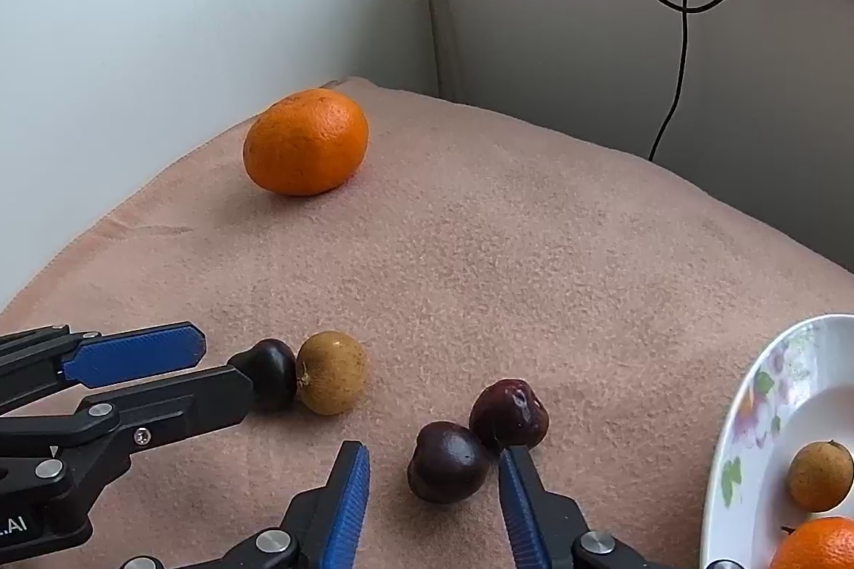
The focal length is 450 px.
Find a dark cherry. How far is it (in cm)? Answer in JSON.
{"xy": [448, 466], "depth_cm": 12.5}
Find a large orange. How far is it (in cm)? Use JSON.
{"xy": [306, 142], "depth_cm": 21.3}
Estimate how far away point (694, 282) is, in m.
0.18
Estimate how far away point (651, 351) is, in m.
0.16
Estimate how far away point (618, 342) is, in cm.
16.5
